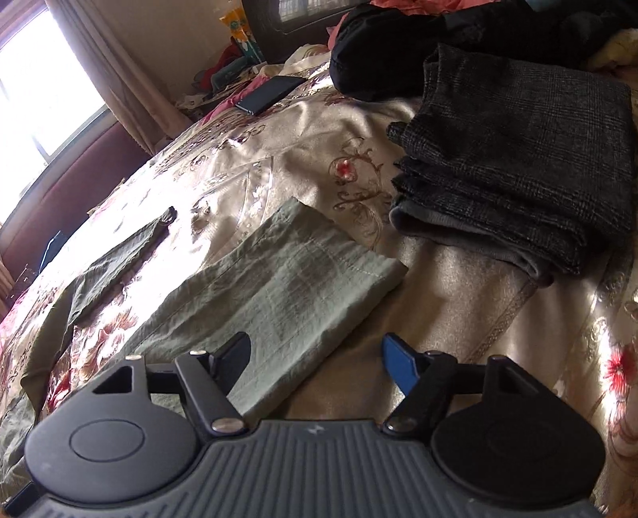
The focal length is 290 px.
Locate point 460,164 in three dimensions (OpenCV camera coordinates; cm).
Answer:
(9.5, -6.7, 16.9)

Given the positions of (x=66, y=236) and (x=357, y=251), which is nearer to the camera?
(x=357, y=251)

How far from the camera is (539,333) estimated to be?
0.405 ft

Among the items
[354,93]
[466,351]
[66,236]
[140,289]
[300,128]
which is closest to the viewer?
[466,351]

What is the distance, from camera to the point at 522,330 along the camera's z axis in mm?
129

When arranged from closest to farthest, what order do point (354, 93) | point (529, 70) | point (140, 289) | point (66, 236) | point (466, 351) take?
1. point (466, 351)
2. point (529, 70)
3. point (140, 289)
4. point (354, 93)
5. point (66, 236)

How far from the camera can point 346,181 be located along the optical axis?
267mm

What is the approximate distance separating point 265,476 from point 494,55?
1.232 ft

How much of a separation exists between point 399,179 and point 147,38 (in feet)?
7.24

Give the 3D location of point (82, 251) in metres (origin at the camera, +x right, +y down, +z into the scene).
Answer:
(-0.589, -0.042, 0.586)

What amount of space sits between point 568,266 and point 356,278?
0.441 feet

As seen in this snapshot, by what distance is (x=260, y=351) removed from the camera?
0.18 metres

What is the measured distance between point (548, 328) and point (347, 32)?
1.350ft

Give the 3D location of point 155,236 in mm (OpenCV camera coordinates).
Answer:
(-206, -41, 344)

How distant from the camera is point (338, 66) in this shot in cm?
30.7

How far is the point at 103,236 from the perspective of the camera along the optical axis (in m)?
0.56

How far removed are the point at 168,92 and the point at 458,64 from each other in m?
2.04

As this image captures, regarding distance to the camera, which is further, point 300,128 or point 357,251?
point 300,128

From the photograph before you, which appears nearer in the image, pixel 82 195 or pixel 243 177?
pixel 243 177

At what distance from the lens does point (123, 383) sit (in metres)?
0.07

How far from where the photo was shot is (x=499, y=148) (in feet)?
0.56

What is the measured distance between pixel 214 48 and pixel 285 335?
2158mm

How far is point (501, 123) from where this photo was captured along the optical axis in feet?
0.60
